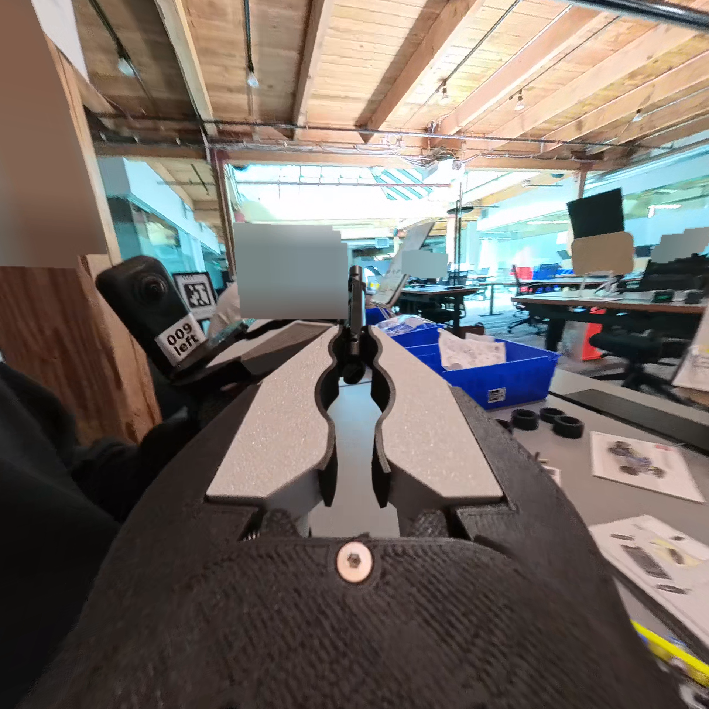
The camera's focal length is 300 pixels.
From the camera, how far is the grey table at (575, 452)? Estimated at 46.8 cm.
Work out how far the blue bin at (510, 374) is from the camera's viewpoint. Approximately 60.9 cm.
How far into the scene is the point at (38, 466), counting from the camera? Approximately 22.4 cm.
Camera distance of the point at (354, 398)? Estimated at 73.1 cm.
Quick one: the point at (297, 389) or the point at (587, 371), which is farther out from the camera? The point at (587, 371) is the more distant one.
Which sits closer to the camera, the point at (190, 32) or the point at (685, 110), in this frame? Going with the point at (190, 32).
How distant is the blue bin at (510, 374) from the grey table at (575, 452)? About 18.4 cm.
